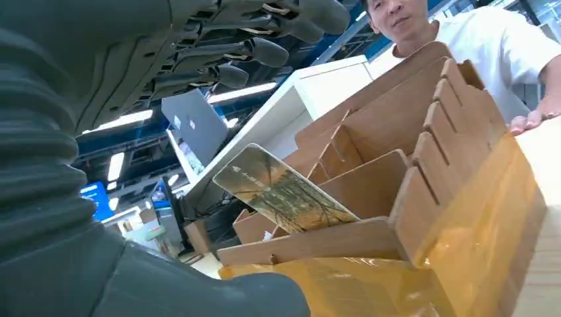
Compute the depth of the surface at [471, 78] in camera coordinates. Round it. 20cm
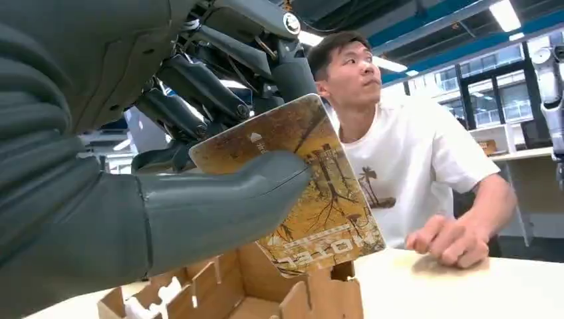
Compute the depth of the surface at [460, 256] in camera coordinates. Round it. 39cm
